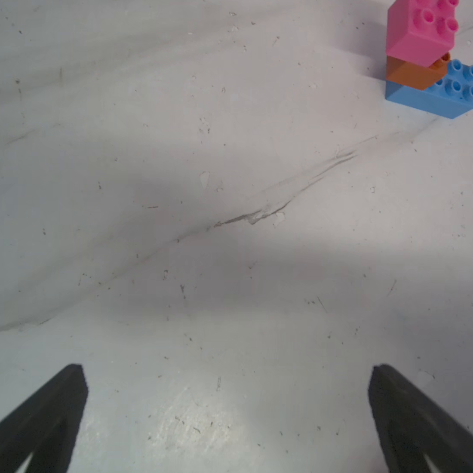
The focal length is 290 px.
The pink square plastic brick near (423, 25) sits on which side of the fingers, left or right?
a) right
b) left
Answer: a) right
What two moves in the plane normal to the approach direction would put the TCP in line with the orange-brown brick near (406, 73)?
a) 118 mm right and 81 mm down
b) 118 mm right and 81 mm up
c) 118 mm left and 81 mm up
d) 118 mm left and 81 mm down
Answer: b) 118 mm right and 81 mm up
vertical distance from gripper axis to the pink square plastic brick near (423, 25) (tool frame)?
a) 105 mm down
b) 105 mm up
Answer: b) 105 mm up
How far to go forward till I'm level with the orange-brown brick near (406, 73)?
a) 39 mm
b) 78 mm
c) 155 mm
Answer: c) 155 mm
how far till the fingertips are even with the pink square plastic brick near (423, 25)
a) 131 mm
b) 229 mm
c) 399 mm
Answer: a) 131 mm
